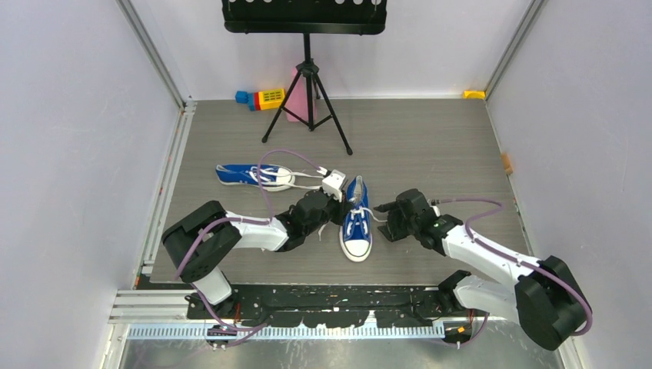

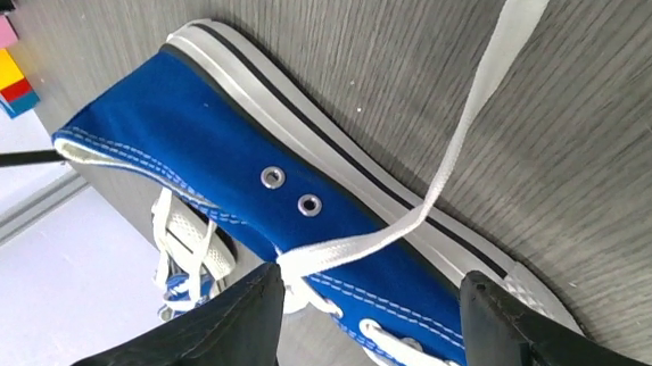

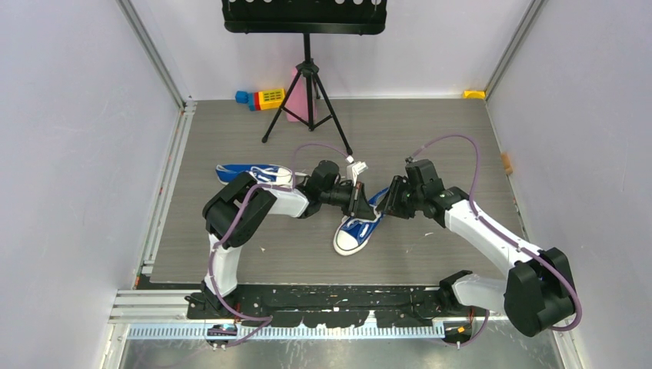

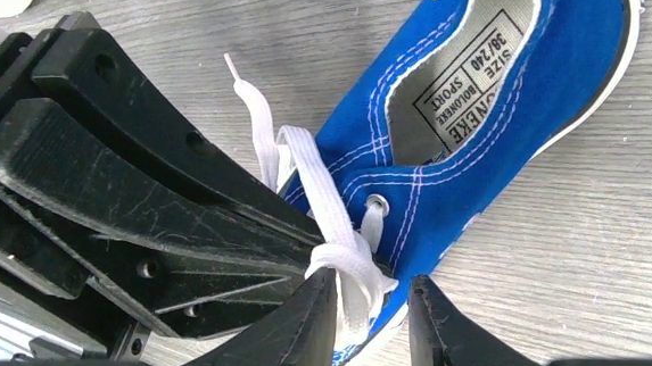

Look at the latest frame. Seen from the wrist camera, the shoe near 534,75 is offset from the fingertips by 1.6 in right.
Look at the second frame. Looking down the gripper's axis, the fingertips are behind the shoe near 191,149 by 2.2 in.
